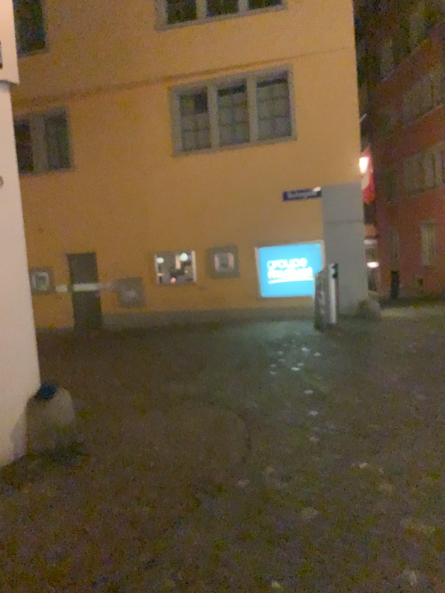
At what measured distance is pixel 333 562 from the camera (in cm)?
244

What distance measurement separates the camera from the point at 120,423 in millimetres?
4660

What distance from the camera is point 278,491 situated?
127 inches

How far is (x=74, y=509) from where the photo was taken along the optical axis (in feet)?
10.5

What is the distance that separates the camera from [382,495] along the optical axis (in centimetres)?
304

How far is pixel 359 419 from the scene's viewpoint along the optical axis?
440 centimetres

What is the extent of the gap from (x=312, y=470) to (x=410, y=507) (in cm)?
75

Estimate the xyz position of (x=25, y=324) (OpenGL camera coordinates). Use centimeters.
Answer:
(-161, -28, -411)

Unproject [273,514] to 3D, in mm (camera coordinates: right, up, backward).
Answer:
(305, -1319, -2945)

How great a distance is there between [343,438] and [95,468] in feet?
6.39

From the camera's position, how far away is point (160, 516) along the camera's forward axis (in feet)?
9.98

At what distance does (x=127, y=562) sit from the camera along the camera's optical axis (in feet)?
8.63

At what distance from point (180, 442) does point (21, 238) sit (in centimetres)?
213

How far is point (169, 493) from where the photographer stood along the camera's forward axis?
3.32 metres

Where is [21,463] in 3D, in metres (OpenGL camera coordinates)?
(-1.56, -1.35, -3.89)

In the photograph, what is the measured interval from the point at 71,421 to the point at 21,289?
1186mm
